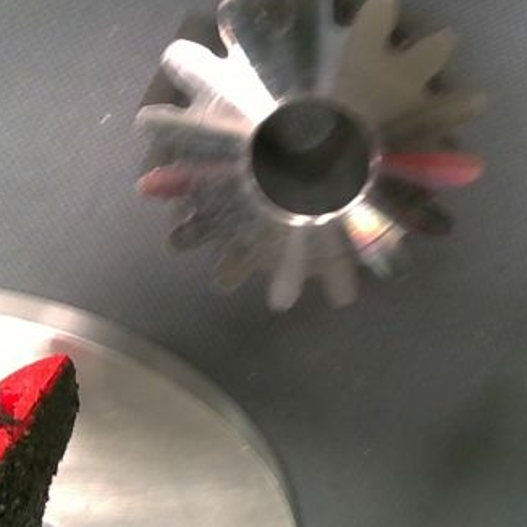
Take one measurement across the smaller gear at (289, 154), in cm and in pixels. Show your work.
True size ≈ 4.7 cm
Edges: (181, 248), (428, 35)
Apparent size = sqrt((428 - 181)^2 + (248 - 35)^2) = 326 px
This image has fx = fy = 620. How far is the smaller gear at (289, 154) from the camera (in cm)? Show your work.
Distance from the camera = focal length * true size / apparent size = 620 * 4.7 / 326 = 8.9 cm
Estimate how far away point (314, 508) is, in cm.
13.4
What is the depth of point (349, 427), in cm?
12.8
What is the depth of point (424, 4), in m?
0.092
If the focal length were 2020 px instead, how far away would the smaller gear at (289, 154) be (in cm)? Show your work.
Distance from the camera = focal length * true size / apparent size = 2020 * 4.7 / 326 = 29.1 cm
